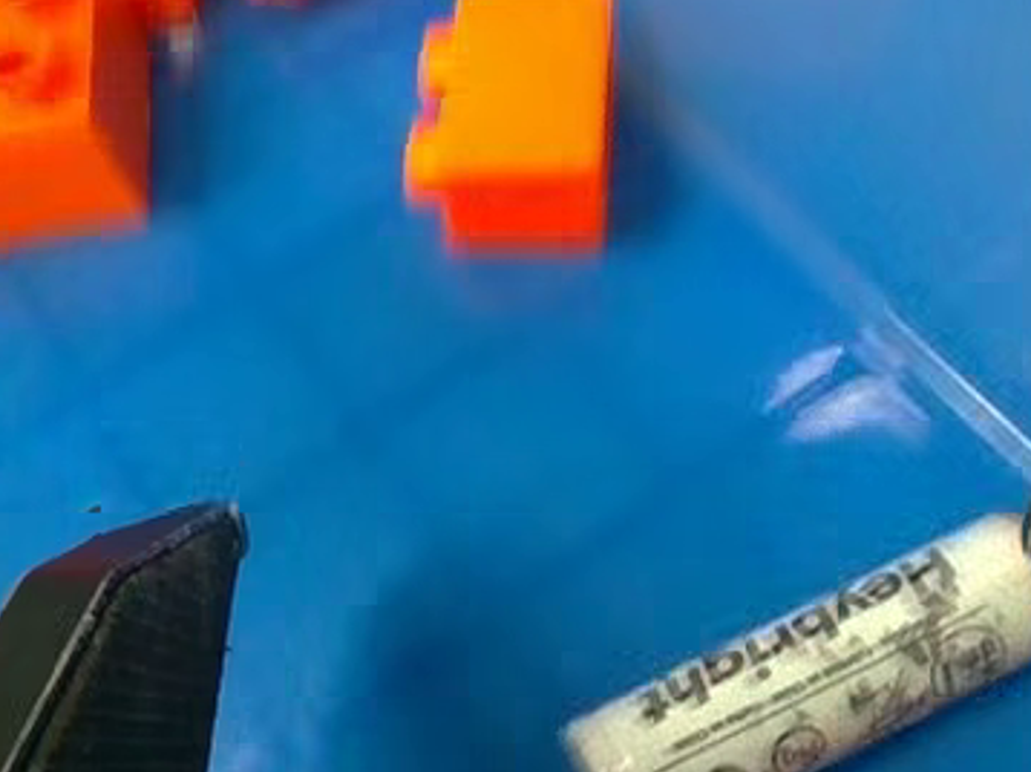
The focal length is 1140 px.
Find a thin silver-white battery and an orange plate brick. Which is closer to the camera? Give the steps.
Thin silver-white battery: at (876, 655), depth ≈ 10.5 cm
Orange plate brick: at (511, 136), depth ≈ 13.1 cm
Comparison: 10.5 < 13.1
Answer: thin silver-white battery
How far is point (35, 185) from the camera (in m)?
0.142
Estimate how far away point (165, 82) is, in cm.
15.9
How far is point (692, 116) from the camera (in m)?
0.146
